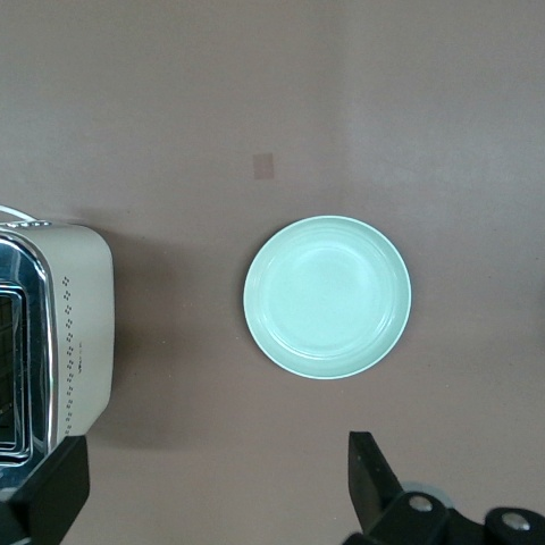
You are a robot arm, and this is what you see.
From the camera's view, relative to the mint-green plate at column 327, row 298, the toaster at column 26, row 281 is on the left.
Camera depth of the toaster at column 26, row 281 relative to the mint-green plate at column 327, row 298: closer.
